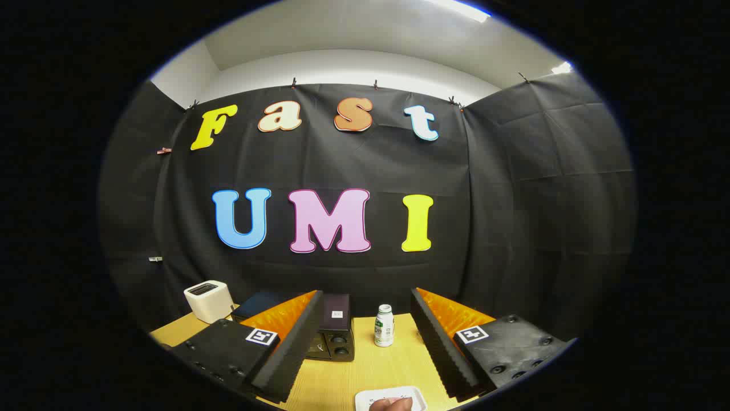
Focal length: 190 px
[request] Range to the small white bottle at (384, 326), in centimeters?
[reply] Depth: 45.4 centimeters.
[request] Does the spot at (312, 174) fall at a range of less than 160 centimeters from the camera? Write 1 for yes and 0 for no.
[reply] 1
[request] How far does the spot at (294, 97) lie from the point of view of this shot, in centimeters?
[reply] Somewhere near 77.5 centimeters.
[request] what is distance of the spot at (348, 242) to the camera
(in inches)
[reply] That's 31.7 inches.
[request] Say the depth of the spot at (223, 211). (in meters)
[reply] 0.694 meters from the camera.
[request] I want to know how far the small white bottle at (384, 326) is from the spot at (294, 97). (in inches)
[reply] That's roughly 48.7 inches.
